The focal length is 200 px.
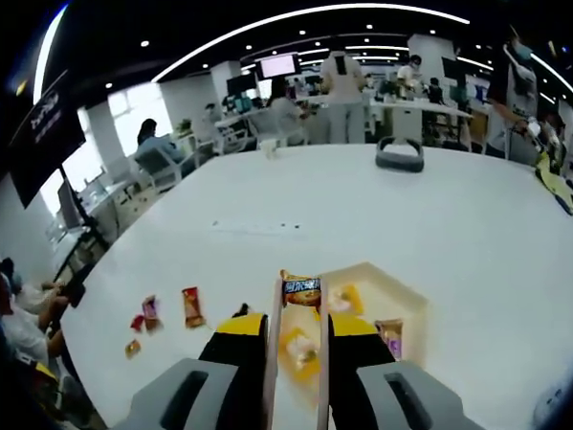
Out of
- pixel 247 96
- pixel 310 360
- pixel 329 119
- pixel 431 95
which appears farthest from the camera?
pixel 247 96

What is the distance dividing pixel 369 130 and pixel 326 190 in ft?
6.997

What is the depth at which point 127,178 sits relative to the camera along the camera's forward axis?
3.244 metres

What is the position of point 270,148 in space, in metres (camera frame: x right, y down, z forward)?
(-0.070, -0.276, 0.817)

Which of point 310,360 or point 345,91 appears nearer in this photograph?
point 310,360

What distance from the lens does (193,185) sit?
82.3 centimetres

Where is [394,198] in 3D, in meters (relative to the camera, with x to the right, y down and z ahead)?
(0.268, -0.042, 0.454)

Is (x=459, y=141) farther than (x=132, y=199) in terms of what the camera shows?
No

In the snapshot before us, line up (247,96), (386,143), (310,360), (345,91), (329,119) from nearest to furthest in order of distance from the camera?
(310,360) < (386,143) < (345,91) < (329,119) < (247,96)

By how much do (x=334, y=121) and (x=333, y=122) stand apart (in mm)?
16

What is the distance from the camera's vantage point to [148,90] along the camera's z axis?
354.5cm

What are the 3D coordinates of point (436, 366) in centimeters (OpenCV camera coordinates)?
(18.8, 19.1, 14.7)

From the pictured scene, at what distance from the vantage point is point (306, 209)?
1.609ft

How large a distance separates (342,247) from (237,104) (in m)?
3.866

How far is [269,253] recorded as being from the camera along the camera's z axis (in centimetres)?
39.5

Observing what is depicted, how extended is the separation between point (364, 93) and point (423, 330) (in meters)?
2.562

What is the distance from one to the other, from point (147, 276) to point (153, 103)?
214.83 inches

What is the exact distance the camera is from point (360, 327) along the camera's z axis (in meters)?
0.082

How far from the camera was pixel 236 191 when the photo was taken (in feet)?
2.166

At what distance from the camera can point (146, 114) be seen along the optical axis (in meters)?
3.682

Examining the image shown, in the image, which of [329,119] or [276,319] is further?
[329,119]

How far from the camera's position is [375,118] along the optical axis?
2259 mm

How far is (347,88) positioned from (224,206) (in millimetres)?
1864
